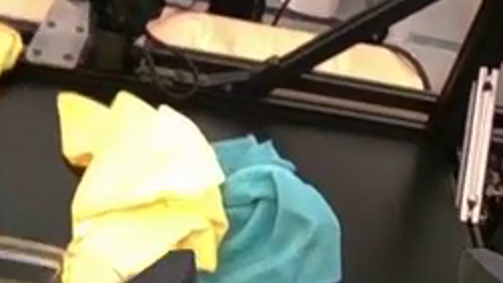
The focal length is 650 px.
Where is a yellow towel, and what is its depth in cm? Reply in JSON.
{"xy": [147, 199], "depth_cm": 46.1}
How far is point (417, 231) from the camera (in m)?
0.61
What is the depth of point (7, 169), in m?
0.56
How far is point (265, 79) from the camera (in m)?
0.67
